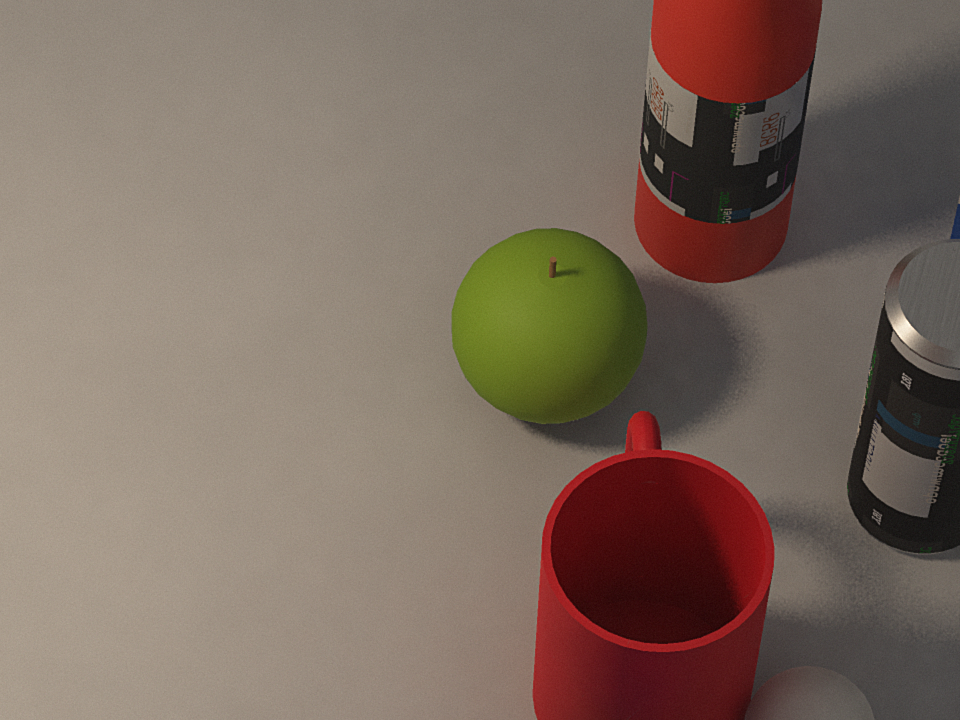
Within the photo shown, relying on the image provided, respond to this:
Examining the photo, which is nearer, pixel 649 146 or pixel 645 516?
pixel 645 516

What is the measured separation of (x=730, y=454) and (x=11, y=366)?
272 mm

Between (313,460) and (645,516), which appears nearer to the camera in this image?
(645,516)

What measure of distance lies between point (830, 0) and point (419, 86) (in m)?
0.172

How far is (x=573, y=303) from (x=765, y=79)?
0.106 meters

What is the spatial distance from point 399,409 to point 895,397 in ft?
0.670

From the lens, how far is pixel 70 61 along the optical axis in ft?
4.707

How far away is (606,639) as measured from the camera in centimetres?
118.0

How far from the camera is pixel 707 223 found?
4.426 feet

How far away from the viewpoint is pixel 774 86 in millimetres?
1282

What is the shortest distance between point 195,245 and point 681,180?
194mm

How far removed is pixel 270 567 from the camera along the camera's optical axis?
131.1 cm

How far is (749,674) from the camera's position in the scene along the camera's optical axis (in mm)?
1233

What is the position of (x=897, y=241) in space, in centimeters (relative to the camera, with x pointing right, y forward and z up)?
(16.2, 139.4, 4.6)

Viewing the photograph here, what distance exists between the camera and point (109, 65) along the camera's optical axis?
4.705ft

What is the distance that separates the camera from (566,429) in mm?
1345

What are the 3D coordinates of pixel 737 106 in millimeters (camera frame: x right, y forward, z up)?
(92, 1287, 91)

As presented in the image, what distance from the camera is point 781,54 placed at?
126.8 centimetres

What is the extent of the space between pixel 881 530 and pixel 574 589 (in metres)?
0.119

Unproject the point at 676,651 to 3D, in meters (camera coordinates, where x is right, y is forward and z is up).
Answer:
(0.064, 1.178, -0.095)
